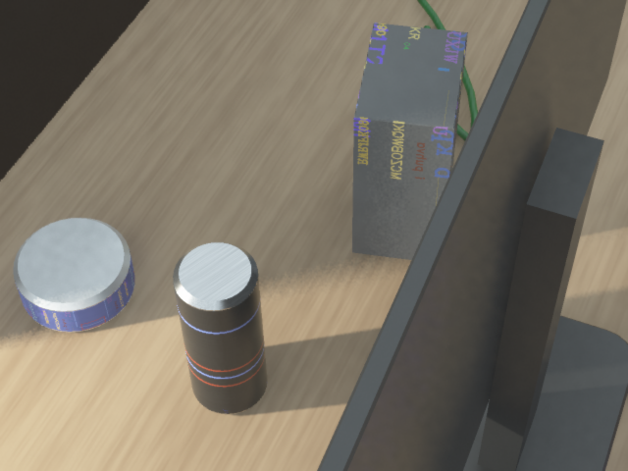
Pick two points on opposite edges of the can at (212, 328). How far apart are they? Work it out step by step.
Physical size ≈ 5.2 cm
Endpoints: (181, 331), (262, 324)
Size in the image = √((262 − 181)² + (331 − 324)²) = 81 px
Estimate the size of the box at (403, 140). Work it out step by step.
Physical size ≈ 17.4 cm
Endpoints: (390, 256), (416, 27)
Size in the image = √((416 − 390)² + (256 − 27)²) = 230 px
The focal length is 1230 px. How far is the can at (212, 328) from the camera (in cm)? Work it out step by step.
Distance from the camera = focal length × physical size ÷ size in the image = 1230 × 5.2 ÷ 81 = 79.0 cm
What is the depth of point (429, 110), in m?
0.819
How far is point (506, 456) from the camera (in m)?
0.789
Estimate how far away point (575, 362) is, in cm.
85.9
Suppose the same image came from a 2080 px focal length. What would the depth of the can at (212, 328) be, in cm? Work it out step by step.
Distance from the camera = focal length × physical size ÷ size in the image = 2080 × 5.2 ÷ 81 = 133.5 cm
